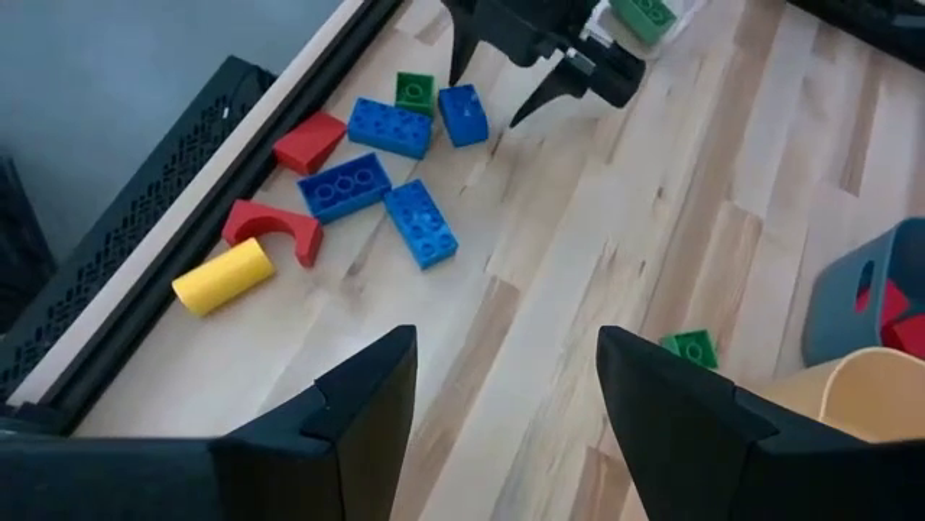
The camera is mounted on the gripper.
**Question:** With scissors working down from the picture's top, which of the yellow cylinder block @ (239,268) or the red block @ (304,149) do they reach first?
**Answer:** The red block

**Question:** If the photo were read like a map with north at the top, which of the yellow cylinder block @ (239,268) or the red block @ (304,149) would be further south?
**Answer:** The yellow cylinder block

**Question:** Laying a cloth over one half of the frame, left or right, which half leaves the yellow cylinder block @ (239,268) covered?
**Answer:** Left

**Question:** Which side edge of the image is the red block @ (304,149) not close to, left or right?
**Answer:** Right

